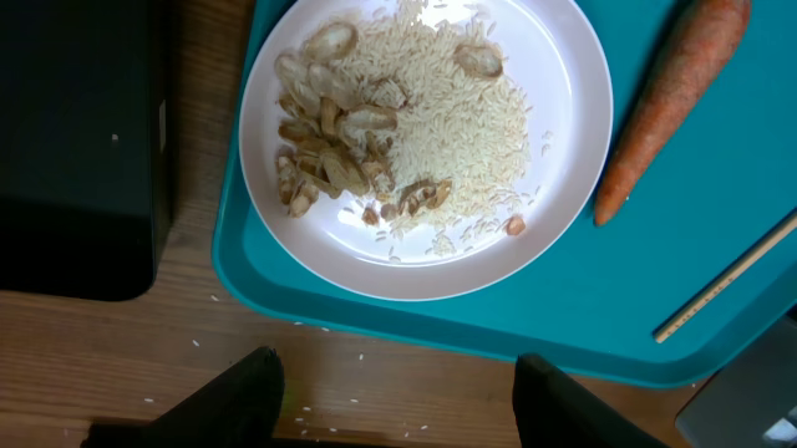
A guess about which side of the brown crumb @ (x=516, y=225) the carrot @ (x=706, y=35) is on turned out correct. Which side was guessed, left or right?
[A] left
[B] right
B
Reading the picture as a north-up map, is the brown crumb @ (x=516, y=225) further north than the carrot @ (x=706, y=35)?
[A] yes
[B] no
B
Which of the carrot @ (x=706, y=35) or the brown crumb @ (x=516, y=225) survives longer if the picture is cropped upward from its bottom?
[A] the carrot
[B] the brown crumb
A
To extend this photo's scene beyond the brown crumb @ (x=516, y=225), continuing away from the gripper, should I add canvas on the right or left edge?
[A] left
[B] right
B
